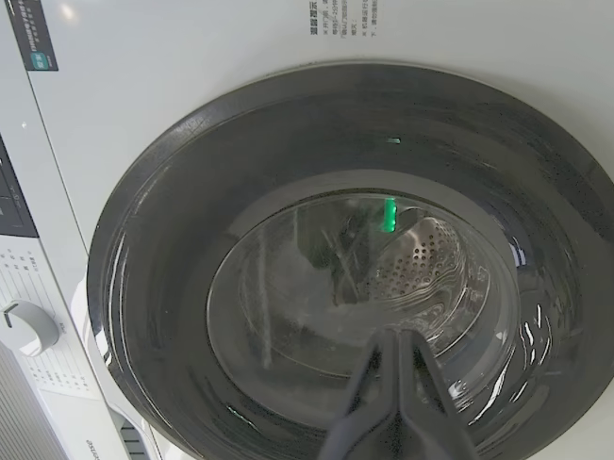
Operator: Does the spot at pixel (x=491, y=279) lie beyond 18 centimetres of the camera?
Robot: yes
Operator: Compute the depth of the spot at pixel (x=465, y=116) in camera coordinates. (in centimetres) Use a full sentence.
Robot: The distance between the lens and the spot at pixel (x=465, y=116) is 29.1 centimetres.
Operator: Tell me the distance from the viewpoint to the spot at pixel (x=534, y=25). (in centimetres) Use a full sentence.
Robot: The spot at pixel (x=534, y=25) has a depth from the camera of 29.9 centimetres.
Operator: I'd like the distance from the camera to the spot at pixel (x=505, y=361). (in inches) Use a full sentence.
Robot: The camera is separated from the spot at pixel (x=505, y=361) by 16.7 inches.
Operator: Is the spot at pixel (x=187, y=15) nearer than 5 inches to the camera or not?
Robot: no
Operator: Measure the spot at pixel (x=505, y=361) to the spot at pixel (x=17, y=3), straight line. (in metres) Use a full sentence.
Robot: The spot at pixel (x=17, y=3) lies at a distance from the spot at pixel (x=505, y=361) of about 0.471 metres.
